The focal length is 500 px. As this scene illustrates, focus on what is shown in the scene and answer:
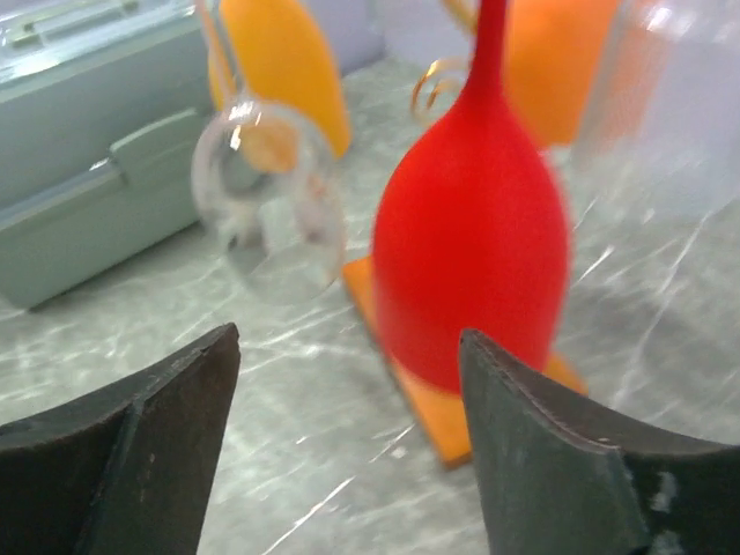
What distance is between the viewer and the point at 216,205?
219 millimetres

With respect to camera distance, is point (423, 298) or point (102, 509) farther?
point (423, 298)

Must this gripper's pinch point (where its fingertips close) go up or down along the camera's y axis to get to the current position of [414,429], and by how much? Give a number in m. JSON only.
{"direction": "down", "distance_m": 0.099}

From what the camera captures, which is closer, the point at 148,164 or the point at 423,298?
the point at 423,298

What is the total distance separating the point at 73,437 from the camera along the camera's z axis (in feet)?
0.223

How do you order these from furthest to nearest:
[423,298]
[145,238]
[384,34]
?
[384,34] > [145,238] > [423,298]

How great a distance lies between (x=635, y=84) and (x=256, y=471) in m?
0.343

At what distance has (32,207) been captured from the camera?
446 millimetres

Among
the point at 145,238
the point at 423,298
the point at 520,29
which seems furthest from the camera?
the point at 145,238

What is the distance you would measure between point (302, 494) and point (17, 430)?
317 millimetres

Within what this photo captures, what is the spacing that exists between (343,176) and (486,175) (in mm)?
471

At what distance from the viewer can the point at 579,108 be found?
0.288 metres

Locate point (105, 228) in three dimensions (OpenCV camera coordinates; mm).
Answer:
(-267, -50, 502)

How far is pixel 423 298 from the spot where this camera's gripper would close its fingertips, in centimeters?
4.6

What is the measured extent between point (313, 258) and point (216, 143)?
2.76 inches

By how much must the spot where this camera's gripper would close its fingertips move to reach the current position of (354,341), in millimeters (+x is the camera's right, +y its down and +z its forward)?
(-7, 39, 299)

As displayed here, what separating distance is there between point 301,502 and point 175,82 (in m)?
0.394

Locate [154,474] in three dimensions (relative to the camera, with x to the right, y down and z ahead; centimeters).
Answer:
(-3.9, 3.6, 9.1)

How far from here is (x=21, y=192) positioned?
451 millimetres

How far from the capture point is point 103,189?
47.3cm

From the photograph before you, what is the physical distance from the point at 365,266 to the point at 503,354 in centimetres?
36.2

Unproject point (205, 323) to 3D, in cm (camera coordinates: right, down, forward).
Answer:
(-15.9, 4.4, 48.1)

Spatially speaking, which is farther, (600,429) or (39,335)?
(39,335)

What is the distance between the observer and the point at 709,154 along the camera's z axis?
18.7cm

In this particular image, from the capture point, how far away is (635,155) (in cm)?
19.8

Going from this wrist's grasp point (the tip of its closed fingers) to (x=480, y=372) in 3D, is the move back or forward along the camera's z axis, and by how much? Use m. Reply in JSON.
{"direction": "back", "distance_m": 0.031}

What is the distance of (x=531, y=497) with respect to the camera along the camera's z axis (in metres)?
0.082
